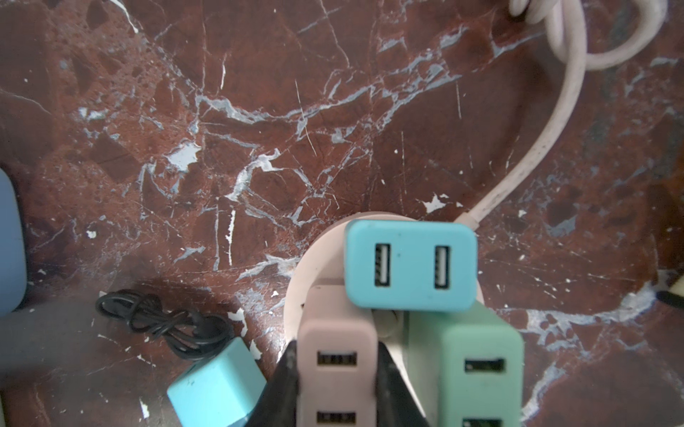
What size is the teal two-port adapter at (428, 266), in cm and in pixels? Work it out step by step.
Real size ≈ 4.1 cm
Edge pixels: (344, 263), (476, 268)
Size in the image = √((476 - 344)² + (268 - 263)²) = 132 px
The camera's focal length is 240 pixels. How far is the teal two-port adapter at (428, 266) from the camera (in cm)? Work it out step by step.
Depth = focal length · real size / size in the image = 240 · 4.1 / 132 = 7.5 cm
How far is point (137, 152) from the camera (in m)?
0.153
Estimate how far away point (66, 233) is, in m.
0.157
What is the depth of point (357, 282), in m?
0.077
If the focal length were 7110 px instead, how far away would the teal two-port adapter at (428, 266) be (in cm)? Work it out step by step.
Depth = focal length · real size / size in the image = 7110 · 4.1 / 132 = 220.8 cm
